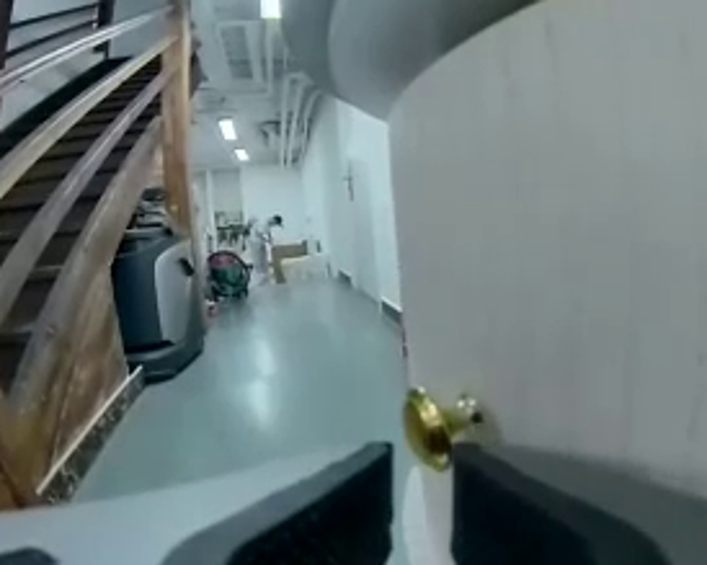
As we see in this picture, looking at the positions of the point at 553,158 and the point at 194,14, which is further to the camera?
the point at 194,14

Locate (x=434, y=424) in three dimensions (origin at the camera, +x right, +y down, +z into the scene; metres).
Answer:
(0.024, 0.043, 0.114)

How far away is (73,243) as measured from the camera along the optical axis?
4.113 ft

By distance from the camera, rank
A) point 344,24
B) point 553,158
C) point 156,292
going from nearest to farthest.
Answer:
point 553,158, point 344,24, point 156,292

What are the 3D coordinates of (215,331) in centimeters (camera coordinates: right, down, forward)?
(-90.0, 32.1, 254.8)

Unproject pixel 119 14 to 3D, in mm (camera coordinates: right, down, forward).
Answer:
(-2876, -3040, 3797)

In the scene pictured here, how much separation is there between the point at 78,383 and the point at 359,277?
7.944 ft

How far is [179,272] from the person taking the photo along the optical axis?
1.905 meters

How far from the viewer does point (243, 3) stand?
271.1 centimetres

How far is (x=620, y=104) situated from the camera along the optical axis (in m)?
0.060

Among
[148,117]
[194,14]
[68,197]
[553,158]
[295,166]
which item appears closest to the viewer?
[553,158]

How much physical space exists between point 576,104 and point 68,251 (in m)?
1.546

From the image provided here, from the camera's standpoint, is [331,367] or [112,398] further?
[331,367]

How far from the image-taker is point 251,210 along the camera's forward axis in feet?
15.776

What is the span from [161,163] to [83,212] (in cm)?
92.8

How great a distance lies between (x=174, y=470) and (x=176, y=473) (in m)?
0.019

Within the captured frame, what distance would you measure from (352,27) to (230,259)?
3559mm

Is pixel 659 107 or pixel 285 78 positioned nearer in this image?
pixel 659 107

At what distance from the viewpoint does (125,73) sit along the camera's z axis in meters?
1.364

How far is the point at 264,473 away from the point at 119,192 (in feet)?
4.290

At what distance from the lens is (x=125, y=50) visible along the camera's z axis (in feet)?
12.591

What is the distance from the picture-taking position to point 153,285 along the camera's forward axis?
5.533ft

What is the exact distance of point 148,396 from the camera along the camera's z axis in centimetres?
158.7
